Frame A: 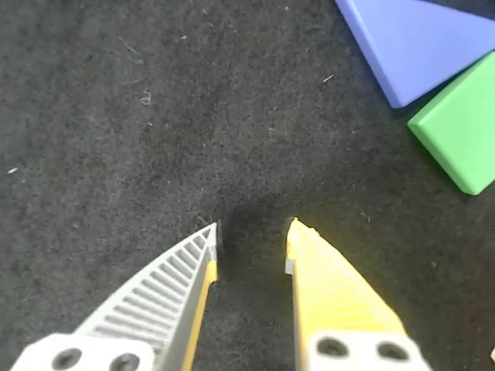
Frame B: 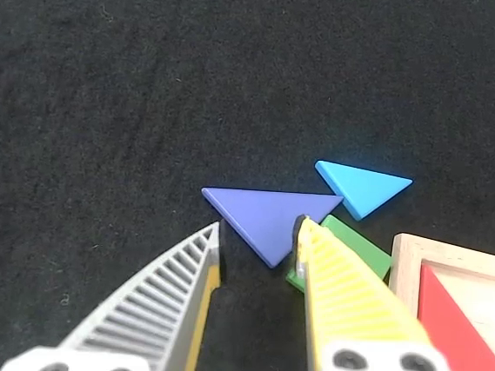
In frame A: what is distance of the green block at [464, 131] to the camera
0.120 meters
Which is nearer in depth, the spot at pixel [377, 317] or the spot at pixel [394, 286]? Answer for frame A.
The spot at pixel [377, 317]
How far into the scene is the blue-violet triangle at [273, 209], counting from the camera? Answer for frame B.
0.180 meters
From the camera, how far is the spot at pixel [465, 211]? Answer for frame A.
0.134 meters
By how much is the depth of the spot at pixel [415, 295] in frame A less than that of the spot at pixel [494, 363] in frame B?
0.030 meters
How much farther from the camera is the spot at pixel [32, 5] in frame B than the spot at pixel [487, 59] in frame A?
0.095 meters
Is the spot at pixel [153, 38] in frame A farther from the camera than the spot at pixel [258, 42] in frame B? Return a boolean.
False
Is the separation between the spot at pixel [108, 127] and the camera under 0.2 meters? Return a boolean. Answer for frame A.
True
